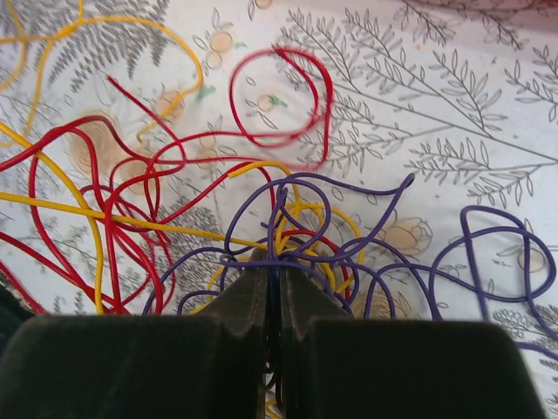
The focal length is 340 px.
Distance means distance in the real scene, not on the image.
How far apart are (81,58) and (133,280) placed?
14.0 cm

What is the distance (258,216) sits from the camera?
6.69 inches

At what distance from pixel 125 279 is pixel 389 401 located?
19.7cm

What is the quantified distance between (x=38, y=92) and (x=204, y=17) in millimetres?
128

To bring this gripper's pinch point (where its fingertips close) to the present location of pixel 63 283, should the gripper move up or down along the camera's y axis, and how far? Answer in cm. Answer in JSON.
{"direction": "down", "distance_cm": 2.5}

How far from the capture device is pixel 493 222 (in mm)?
136

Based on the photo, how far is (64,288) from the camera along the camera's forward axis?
0.215 meters

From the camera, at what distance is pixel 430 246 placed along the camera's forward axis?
0.144 metres

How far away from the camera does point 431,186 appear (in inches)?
5.65

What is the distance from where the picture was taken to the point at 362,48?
153 millimetres

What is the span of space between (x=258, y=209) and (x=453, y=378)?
0.143m

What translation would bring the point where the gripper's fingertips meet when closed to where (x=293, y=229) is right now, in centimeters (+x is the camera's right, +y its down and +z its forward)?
(0.8, -1.2, 0.6)

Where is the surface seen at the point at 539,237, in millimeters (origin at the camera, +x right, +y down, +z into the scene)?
(100, 9, 131)

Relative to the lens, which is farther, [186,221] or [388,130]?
[186,221]

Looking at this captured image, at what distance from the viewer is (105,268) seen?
203mm

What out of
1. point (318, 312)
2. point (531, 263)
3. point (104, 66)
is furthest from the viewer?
point (104, 66)

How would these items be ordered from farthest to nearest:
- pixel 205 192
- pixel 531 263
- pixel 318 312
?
1. pixel 205 192
2. pixel 531 263
3. pixel 318 312

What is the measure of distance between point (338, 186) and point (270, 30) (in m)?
0.084

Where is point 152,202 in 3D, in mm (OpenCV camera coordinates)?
(-71, -6, 191)

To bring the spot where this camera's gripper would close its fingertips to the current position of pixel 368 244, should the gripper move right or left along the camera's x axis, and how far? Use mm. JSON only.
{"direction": "right", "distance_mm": 41}

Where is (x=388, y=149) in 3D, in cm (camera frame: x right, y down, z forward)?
(4.8, -2.8, 14.9)

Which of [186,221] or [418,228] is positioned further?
[186,221]

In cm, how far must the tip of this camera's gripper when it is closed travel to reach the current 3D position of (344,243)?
3.2

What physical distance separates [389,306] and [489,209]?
0.057 m

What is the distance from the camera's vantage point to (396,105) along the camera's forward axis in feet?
0.486

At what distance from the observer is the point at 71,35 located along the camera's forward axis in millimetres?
213

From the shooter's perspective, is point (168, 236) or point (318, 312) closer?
point (318, 312)
